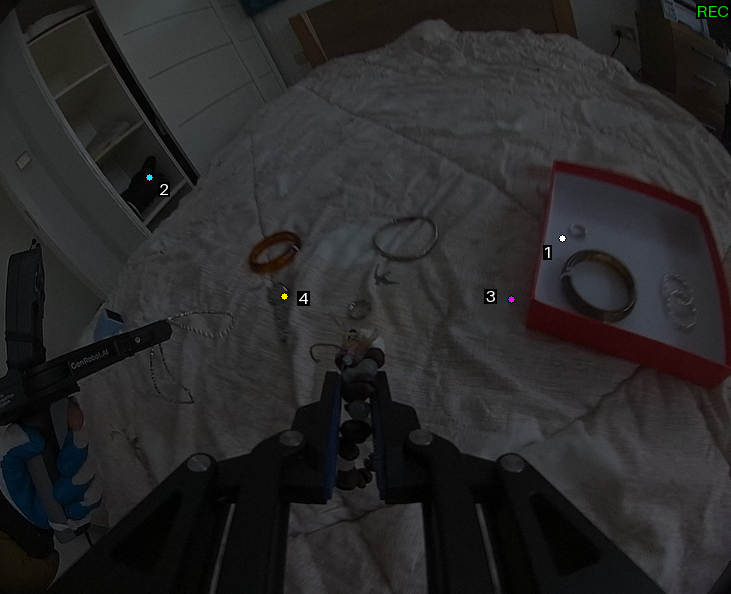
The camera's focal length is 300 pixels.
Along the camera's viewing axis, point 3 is 23 cm out.
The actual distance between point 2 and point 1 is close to 152 cm.
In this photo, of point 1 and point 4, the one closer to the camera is point 1.
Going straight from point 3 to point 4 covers 23 cm.
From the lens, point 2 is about 105 cm away.
